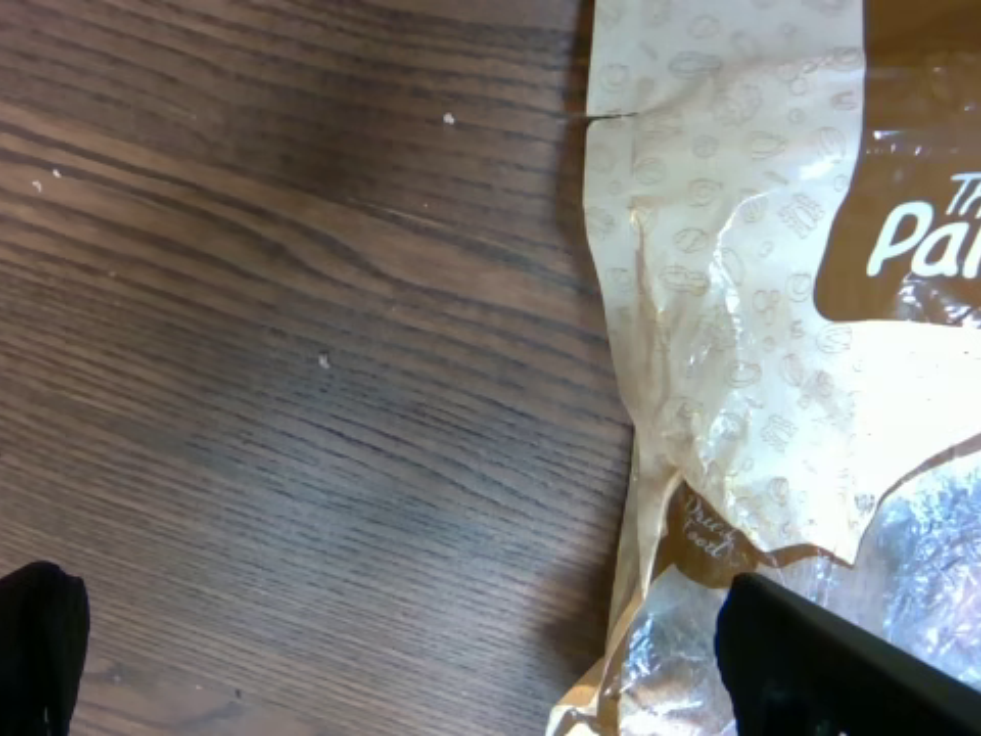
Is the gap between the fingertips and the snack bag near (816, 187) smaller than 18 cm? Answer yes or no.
yes
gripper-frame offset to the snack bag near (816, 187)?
right by 7.2 cm, up by 5.1 cm and forward by 4.3 cm
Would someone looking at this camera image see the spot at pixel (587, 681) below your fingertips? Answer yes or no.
yes
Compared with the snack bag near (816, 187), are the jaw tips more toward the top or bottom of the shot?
bottom
